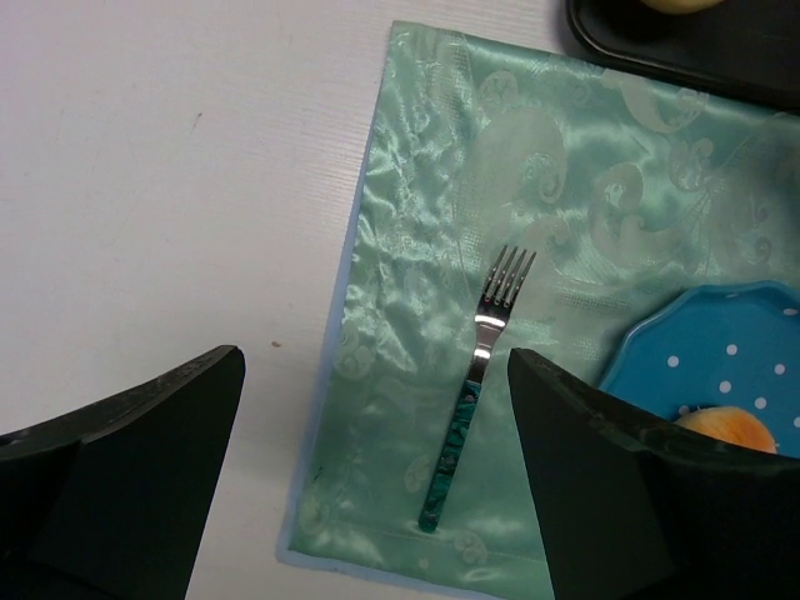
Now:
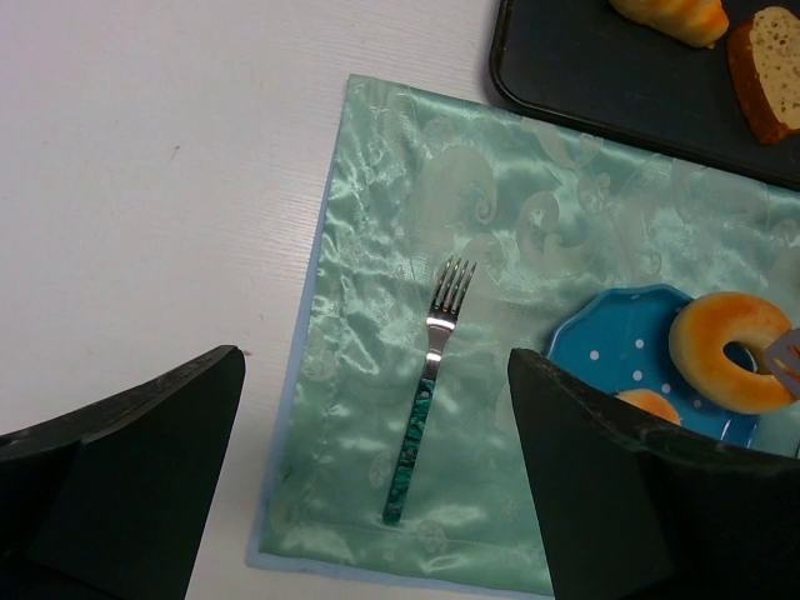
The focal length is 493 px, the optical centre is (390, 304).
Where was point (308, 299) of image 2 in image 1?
[342, 287]
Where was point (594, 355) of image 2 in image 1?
[673, 361]
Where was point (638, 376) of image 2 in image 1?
[725, 388]
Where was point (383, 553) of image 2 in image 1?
[417, 559]
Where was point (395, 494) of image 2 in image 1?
[432, 501]
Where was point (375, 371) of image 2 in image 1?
[415, 370]
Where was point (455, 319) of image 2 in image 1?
[508, 314]
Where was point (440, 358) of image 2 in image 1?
[488, 358]
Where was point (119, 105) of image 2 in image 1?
[136, 67]
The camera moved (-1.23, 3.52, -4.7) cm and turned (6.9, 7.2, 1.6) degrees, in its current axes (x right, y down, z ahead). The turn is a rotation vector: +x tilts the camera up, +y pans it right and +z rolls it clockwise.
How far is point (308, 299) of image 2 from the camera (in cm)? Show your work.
Same point in image 1: (342, 287)
Lens distortion: small
Without the rotation = (342, 287) rotated by (-6.9, -7.2, -1.6) degrees = (278, 349)
Shift in y = 349 − 299 = 50 px
Pixels from centre = 349 − 304 = 45 px
Depth = (focal length × move down − pixels from centre × move ahead) ÷ shift = (493 × 3.52 − 45 × (-4.7)) ÷ 50 = (1735.36 − (-211.5)) ÷ 50 = 1946.86 ÷ 50 = 38.9 cm
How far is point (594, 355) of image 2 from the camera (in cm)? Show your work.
Same point in image 1: (673, 361)
Lens distortion: small
Without the rotation = (673, 361) rotated by (-6.9, -7.2, -1.6) degrees = (603, 410)
Shift in y = 410 − 355 = 55 px
Pixels from centre = 410 − 304 = 106 px
Depth = (focal length × move down − pixels from centre × move ahead) ÷ shift = (493 × 3.52 − 106 × (-4.7)) ÷ 55 = (1735.36 − (-498.2)) ÷ 55 = 2233.56 ÷ 55 = 40.6 cm
